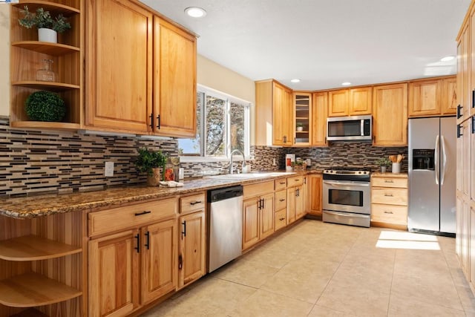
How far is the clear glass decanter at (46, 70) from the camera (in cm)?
191.2
